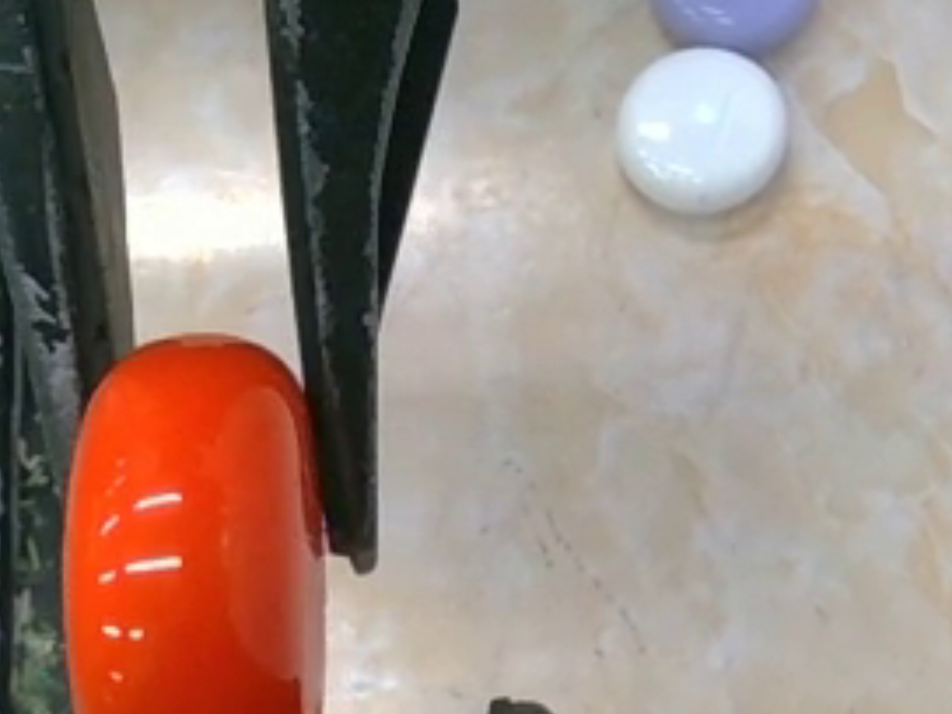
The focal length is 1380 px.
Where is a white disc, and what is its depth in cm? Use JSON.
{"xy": [705, 110], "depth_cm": 39.1}
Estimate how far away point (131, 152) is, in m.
0.439
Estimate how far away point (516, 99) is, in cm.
42.4
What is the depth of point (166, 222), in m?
0.433
